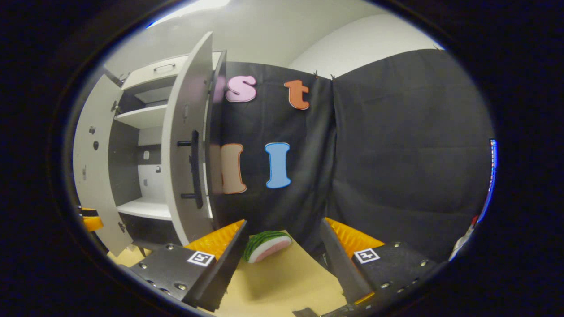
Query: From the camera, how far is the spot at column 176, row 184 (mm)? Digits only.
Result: 181
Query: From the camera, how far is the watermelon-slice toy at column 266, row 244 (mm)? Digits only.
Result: 577
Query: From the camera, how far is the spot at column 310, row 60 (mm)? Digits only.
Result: 1587
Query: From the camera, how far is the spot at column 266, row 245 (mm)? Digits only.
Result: 575
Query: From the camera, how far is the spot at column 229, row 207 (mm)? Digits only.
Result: 763
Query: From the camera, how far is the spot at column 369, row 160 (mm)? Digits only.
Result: 773
